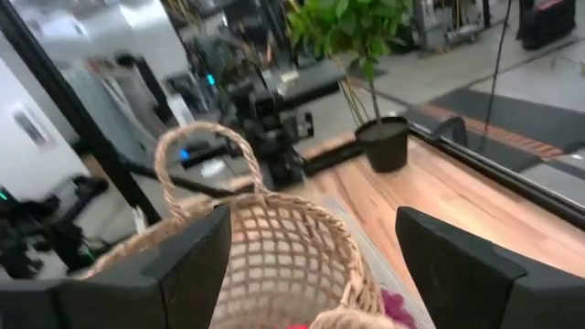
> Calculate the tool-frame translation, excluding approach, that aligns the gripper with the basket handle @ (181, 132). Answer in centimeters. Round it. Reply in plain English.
It's 15 cm to the left and 4 cm down.
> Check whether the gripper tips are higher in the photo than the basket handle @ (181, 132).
No.
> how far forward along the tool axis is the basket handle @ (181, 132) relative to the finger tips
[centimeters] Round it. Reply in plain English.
27 cm.
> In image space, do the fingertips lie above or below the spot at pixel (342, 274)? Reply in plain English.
The fingertips appear above the spot at pixel (342, 274) in the picture.
